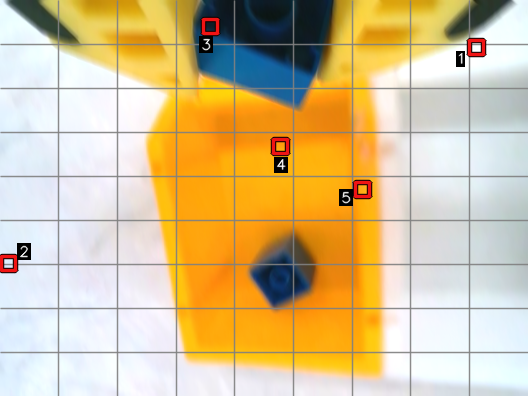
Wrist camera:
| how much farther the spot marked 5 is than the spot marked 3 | 8.2 centimetres |
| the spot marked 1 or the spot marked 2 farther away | the spot marked 2 |
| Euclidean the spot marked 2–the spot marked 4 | 30.5 centimetres |
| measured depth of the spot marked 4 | 23.6 centimetres |
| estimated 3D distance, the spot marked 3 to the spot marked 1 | 15.7 centimetres |
